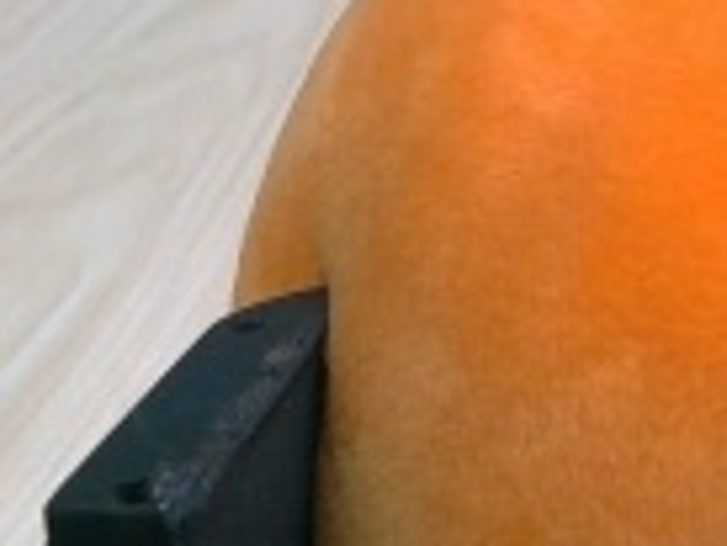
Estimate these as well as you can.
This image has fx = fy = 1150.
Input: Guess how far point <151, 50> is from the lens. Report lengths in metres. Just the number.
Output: 0.259
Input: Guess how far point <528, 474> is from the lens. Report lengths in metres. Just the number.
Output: 0.073
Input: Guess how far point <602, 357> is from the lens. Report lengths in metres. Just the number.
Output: 0.071
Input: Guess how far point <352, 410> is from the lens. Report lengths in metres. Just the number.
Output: 0.083
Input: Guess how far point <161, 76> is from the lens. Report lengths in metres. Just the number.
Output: 0.252
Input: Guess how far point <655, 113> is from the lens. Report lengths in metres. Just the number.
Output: 0.074
